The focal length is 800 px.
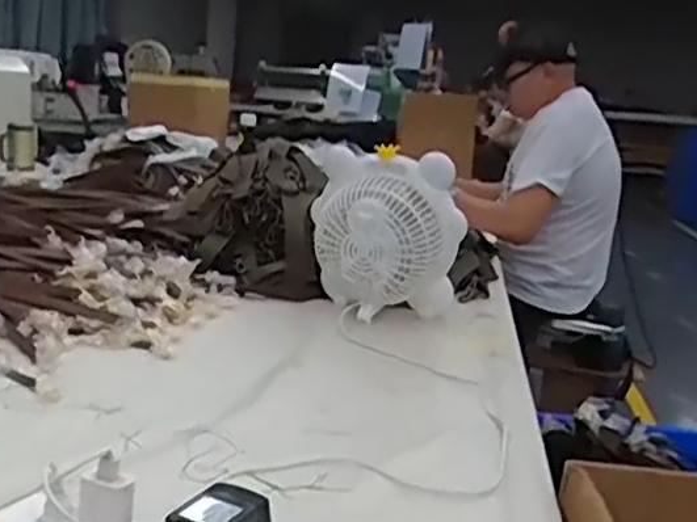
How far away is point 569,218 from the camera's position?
185.1cm

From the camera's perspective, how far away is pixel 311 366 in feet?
3.377

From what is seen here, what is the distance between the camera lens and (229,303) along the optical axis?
1.224m

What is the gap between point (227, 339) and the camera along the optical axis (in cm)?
108.3

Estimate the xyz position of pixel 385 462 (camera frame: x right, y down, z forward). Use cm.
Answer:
(3.6, 19.9, 78.7)

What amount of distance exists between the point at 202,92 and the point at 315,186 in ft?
3.648

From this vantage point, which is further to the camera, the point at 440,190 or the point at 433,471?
the point at 440,190

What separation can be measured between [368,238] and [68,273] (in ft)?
1.382

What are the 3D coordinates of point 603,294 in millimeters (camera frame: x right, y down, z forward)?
(654, 86, 2067)

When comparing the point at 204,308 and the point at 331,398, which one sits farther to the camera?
the point at 204,308

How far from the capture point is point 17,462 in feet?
2.379

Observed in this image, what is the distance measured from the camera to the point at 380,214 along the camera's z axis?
44.68 inches

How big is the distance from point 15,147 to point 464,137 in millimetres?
1292

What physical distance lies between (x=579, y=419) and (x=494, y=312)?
0.377 metres

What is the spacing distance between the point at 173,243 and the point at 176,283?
20.4 centimetres

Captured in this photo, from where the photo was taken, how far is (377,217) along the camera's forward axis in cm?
113.5

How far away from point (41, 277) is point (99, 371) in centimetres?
22.8

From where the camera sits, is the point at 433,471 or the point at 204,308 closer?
the point at 433,471

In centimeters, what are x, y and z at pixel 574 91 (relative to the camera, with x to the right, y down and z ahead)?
(47.4, -35.7, 168.9)

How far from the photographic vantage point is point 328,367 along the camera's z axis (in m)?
1.020

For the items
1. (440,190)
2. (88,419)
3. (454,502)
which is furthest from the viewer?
(440,190)

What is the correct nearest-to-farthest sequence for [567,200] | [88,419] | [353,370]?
[88,419] < [353,370] < [567,200]

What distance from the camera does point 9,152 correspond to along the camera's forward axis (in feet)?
7.018
